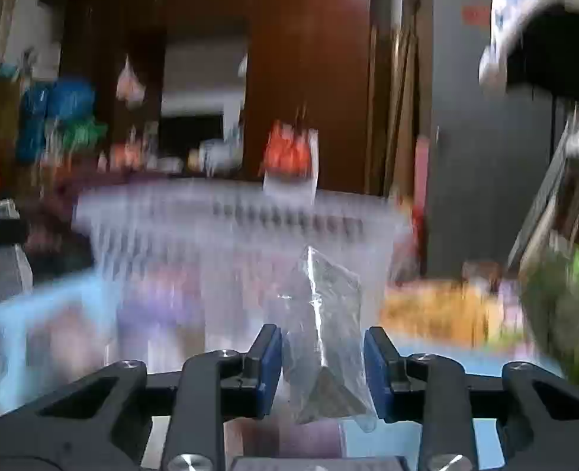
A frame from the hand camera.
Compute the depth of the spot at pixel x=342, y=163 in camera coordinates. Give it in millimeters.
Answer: Roughly 2458 mm.
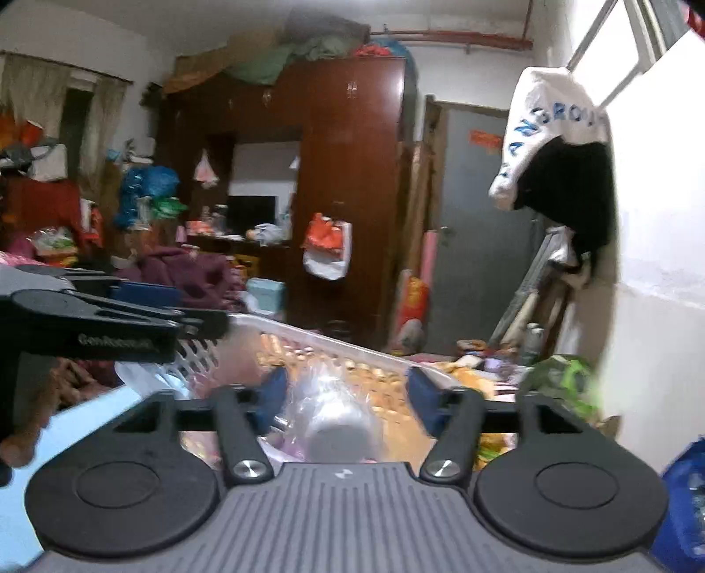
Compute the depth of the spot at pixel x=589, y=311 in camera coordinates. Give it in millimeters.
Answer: Roughly 1012 mm.
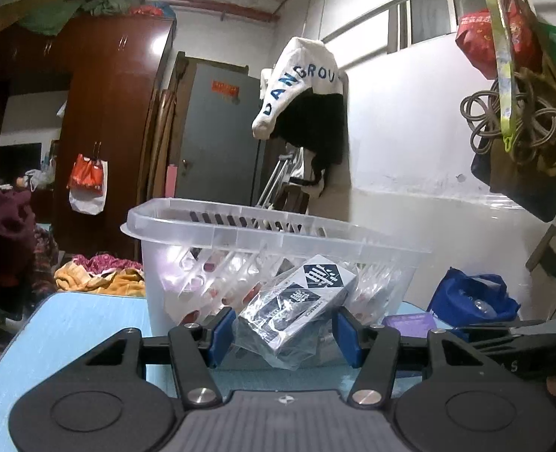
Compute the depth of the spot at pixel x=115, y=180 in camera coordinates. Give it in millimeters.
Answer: Roughly 1946 mm.
